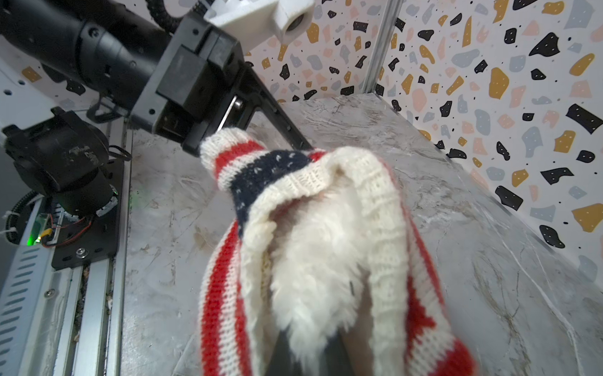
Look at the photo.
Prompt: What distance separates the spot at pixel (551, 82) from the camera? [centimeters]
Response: 43.5 centimeters

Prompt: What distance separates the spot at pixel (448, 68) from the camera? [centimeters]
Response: 60.0 centimeters

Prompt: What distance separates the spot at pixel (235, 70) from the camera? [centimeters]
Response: 14.6 centimeters

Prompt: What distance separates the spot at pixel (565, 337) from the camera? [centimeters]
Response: 35.6 centimeters

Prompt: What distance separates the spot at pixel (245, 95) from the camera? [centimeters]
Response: 15.5 centimeters

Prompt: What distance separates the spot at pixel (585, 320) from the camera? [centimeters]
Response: 37.7 centimeters

